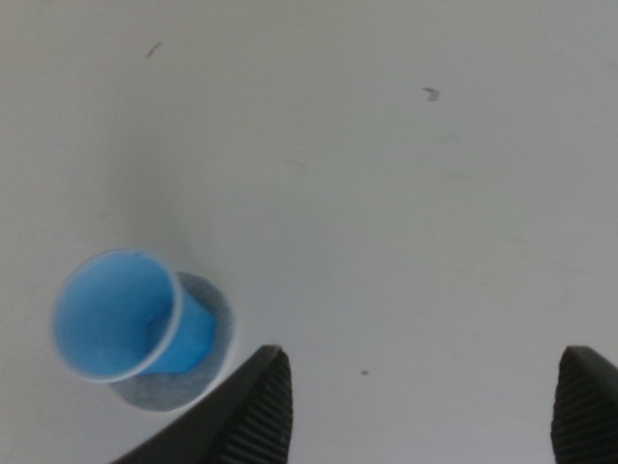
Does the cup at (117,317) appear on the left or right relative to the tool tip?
Left

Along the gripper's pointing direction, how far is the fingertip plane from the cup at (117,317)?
Approx. 21.3 cm

